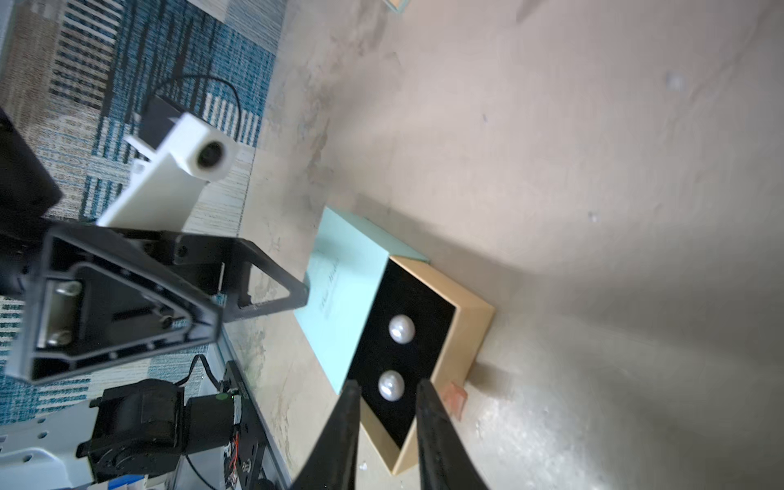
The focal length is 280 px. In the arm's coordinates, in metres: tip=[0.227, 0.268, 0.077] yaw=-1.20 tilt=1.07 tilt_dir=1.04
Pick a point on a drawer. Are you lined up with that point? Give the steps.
Drawer: pixel (466, 335)
Going straight down, the gripper lands at: (491, 379)
Error right in the image ≈ 0.001 m
Error up in the image ≈ 0.020 m
Image right, in the arm's axes = (cos(yaw), sin(yaw)) = (cos(-1.20), sin(-1.20)) = (0.362, -0.932)
Image up, in the arm's axes = (-sin(yaw), cos(yaw)) = (0.932, 0.362)
Move = error right * image right + error up * image up = 0.001 * (0.362, -0.932) + 0.020 * (0.932, 0.362) = (0.019, 0.006) m
Target = tip + move = (0.227, 0.268) + (0.019, 0.006) = (0.246, 0.274) m
Distance to move = sqrt(0.019^2 + 0.006^2) = 0.01992 m
Lined up (within 0.02 m)? 0.01992 < 0.02, so yes
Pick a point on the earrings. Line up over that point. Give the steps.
Earrings: pixel (401, 328)
Going straight down, the gripper lands at: (491, 379)
Error right in the image ≈ -0.030 m
Error up in the image ≈ 0.022 m
Image right, in the arm's axes = (cos(yaw), sin(yaw)) = (cos(-1.20), sin(-1.20)) = (0.362, -0.932)
Image up, in the arm's axes = (-sin(yaw), cos(yaw)) = (0.932, 0.362)
Move = error right * image right + error up * image up = -0.030 * (0.362, -0.932) + 0.022 * (0.932, 0.362) = (0.010, 0.036) m
Target = tip + move = (0.227, 0.268) + (0.010, 0.036) = (0.237, 0.304) m
Distance to move = sqrt(0.010^2 + 0.036^2) = 0.037 m
Lined up to begin with (within 0.02 m)? 0.037 >= 0.02, so no
